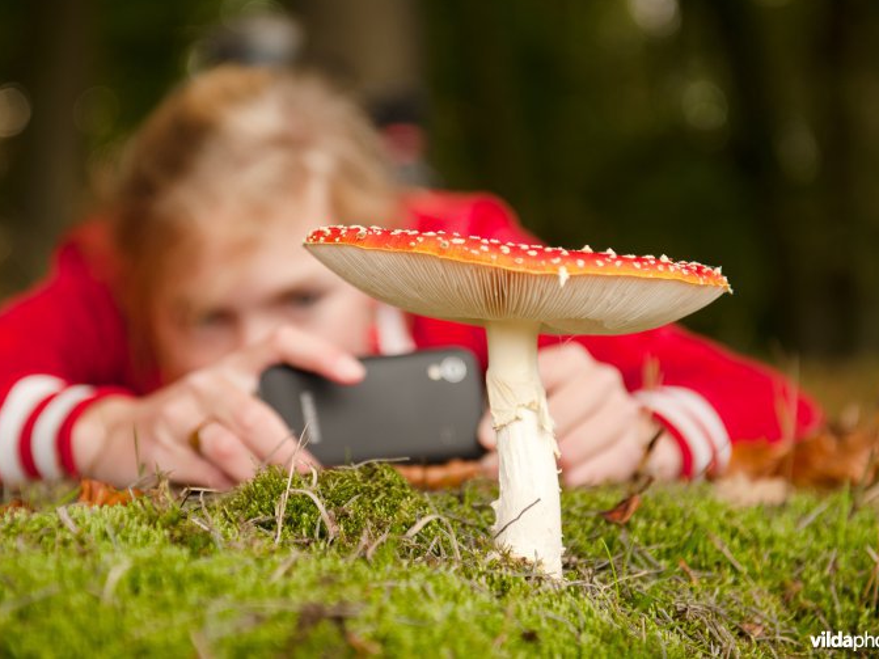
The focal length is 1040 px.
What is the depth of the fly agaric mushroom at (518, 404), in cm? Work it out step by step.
Edges: (331, 271), (719, 271)
Physical size ≈ 12.2 cm
Apparent size = 719 − 331 = 388 px
Distance from the camera = focal length × physical size ÷ apparent size = 1040 × 12.2 ÷ 388 = 32.7 cm
